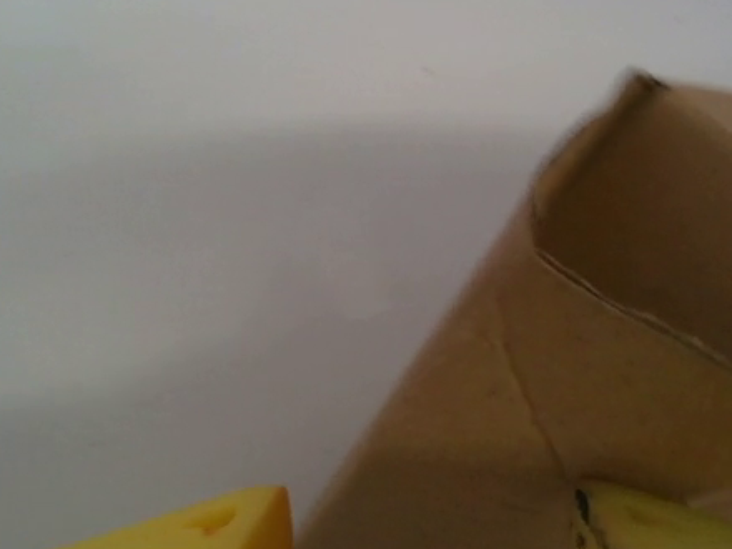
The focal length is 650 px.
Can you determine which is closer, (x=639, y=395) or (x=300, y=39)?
(x=639, y=395)

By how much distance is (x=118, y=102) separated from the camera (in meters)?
0.177

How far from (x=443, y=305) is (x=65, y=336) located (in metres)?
0.093

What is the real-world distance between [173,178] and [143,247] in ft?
0.072

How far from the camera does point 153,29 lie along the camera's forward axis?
0.194m

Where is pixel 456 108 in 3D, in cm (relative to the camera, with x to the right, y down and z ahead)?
(3.2, -5.7, 22.5)

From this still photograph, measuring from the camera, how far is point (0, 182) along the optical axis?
0.155 metres

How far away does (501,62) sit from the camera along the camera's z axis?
24.8 centimetres

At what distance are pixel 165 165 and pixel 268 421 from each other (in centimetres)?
7.2

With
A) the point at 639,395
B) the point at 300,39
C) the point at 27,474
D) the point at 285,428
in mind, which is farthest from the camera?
the point at 300,39

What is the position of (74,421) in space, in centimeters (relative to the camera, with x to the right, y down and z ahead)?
(-5.8, 2.9, 13.5)

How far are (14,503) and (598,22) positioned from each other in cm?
28.7

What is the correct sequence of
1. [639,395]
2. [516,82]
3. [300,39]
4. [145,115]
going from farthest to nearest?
[516,82], [300,39], [145,115], [639,395]

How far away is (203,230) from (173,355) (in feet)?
0.112

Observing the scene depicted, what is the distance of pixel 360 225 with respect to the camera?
184 millimetres

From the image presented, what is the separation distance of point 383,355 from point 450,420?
3.03 inches

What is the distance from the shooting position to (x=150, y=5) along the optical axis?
199mm

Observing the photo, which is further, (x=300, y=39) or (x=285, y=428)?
(x=300, y=39)

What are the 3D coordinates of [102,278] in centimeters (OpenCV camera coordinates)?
(-5.9, 0.1, 15.2)

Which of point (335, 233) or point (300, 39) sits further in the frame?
point (300, 39)

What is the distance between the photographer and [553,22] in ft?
0.909

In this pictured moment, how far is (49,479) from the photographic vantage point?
12.8cm

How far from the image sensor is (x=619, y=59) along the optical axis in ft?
0.924
